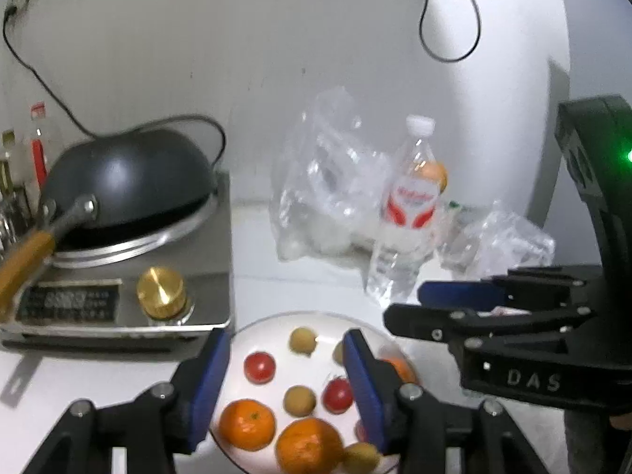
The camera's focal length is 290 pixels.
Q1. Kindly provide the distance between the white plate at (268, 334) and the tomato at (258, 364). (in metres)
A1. 0.040

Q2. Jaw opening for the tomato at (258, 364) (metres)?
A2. 0.027

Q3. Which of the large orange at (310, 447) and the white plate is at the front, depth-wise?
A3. large orange

